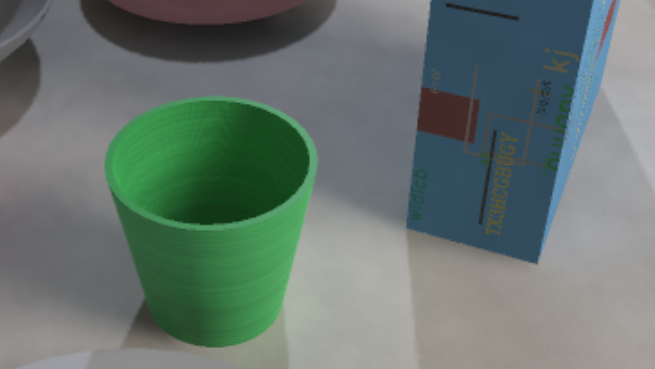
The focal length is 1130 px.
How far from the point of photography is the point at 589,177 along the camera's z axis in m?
0.551

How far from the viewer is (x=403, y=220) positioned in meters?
0.523

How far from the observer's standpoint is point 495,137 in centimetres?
47.1

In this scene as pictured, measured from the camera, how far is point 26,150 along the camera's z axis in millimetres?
551
